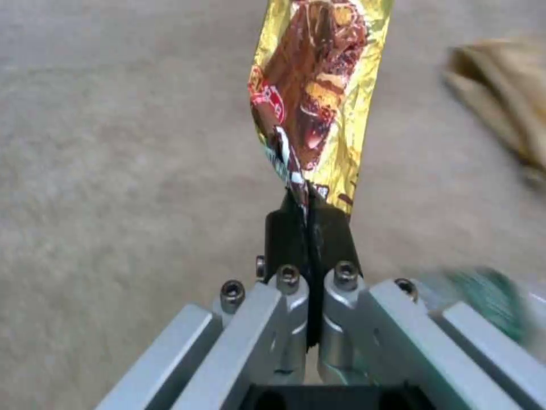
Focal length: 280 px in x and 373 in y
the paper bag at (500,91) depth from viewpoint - 361 mm
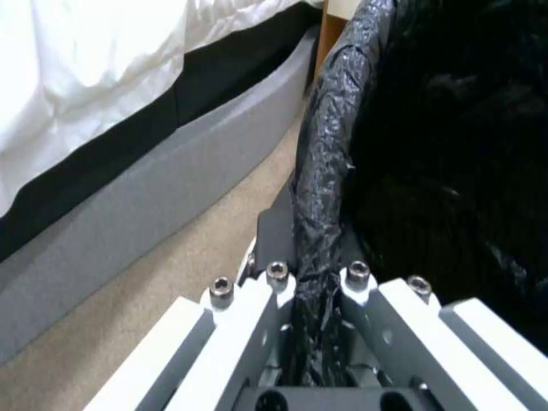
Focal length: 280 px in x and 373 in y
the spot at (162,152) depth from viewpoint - 554 mm
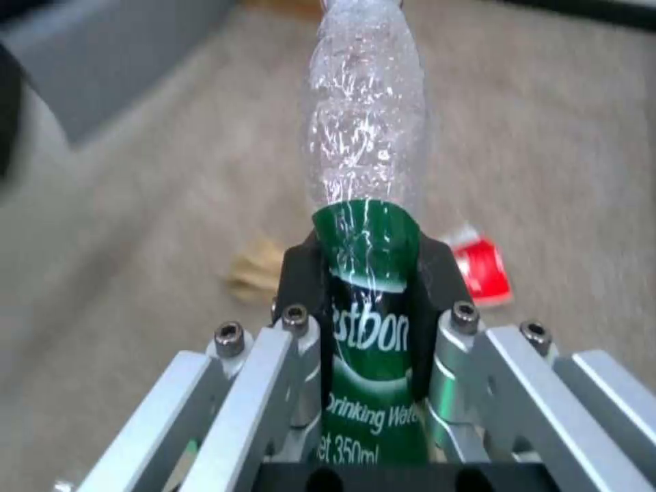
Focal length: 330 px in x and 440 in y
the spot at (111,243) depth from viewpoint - 597 mm
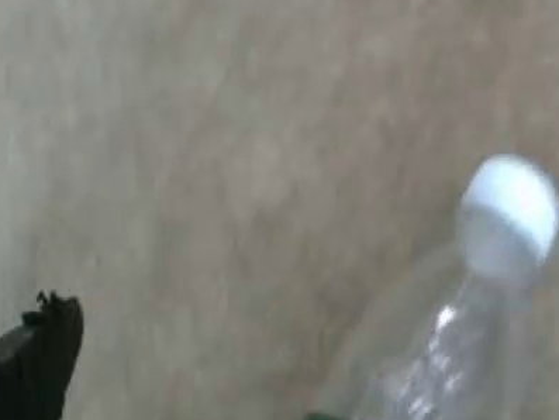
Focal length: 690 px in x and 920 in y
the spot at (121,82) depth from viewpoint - 272 mm
